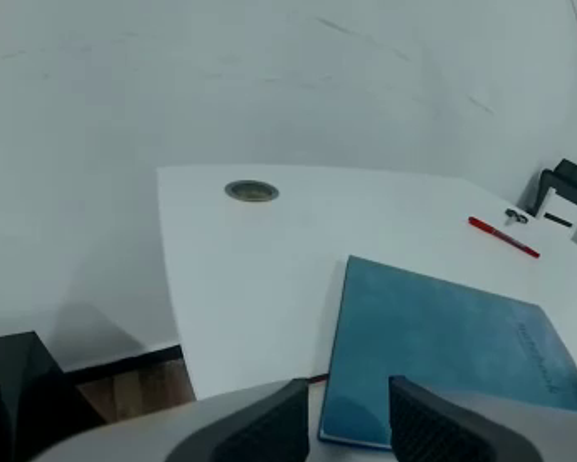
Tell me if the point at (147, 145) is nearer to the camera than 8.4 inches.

Nope

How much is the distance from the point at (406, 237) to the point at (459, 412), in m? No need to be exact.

0.25 meters

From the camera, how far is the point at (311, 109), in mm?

635 millimeters

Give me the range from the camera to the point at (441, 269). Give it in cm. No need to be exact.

23 centimeters

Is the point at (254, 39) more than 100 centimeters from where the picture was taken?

Nope

